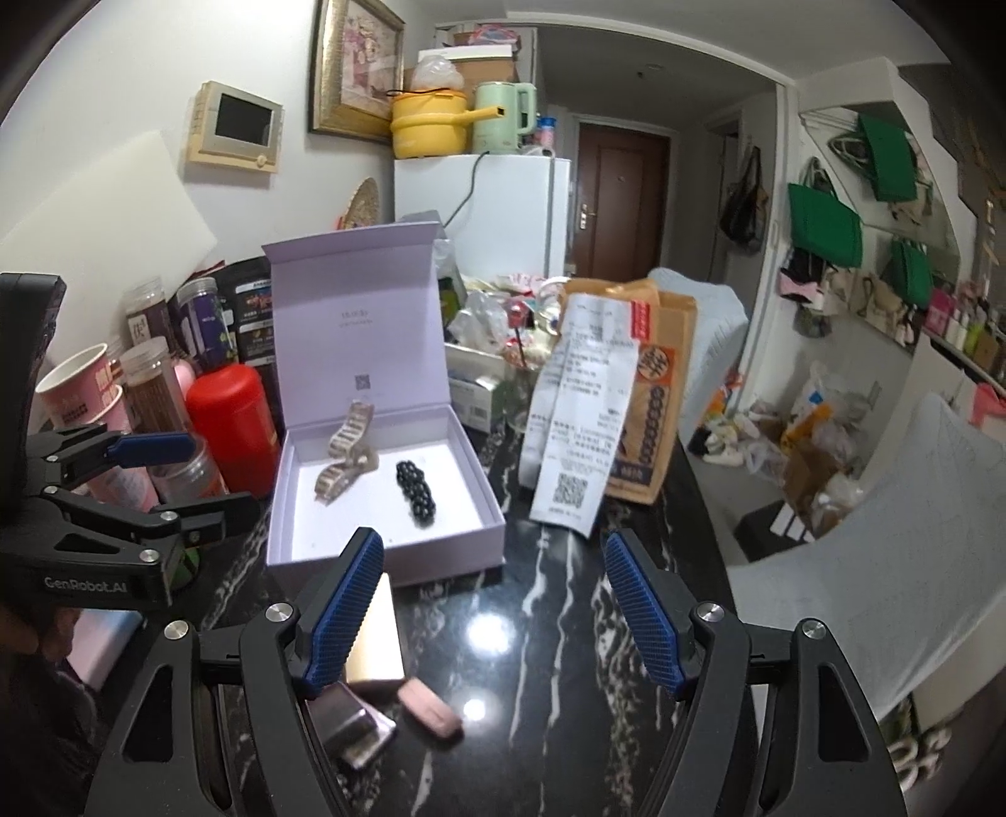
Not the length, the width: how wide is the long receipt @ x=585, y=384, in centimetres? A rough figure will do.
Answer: Approximately 10 centimetres.
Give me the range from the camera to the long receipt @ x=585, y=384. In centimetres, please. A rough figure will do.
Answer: Approximately 40 centimetres.
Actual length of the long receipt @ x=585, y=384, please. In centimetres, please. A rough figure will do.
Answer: Approximately 24 centimetres.
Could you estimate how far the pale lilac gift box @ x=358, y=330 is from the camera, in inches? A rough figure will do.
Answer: Approximately 18 inches.
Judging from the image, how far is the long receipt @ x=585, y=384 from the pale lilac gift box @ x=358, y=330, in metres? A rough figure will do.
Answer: Approximately 0.29 metres.
